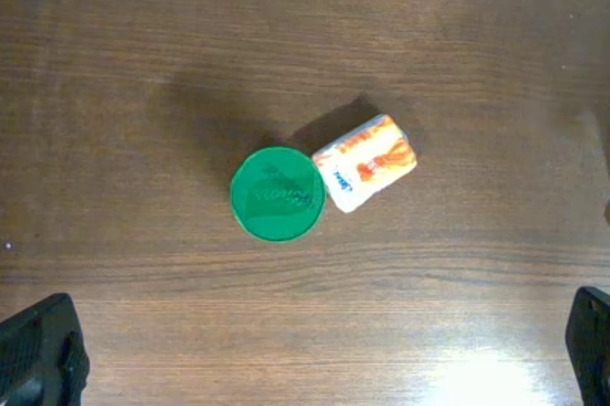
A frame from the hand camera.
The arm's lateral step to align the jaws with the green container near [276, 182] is 3.5 cm to the left.
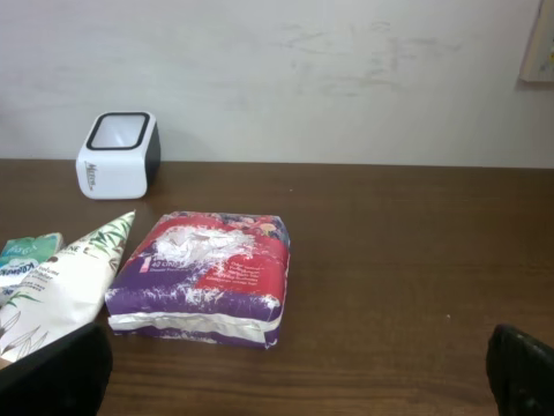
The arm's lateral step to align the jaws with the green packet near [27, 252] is 25.8 cm to the left.
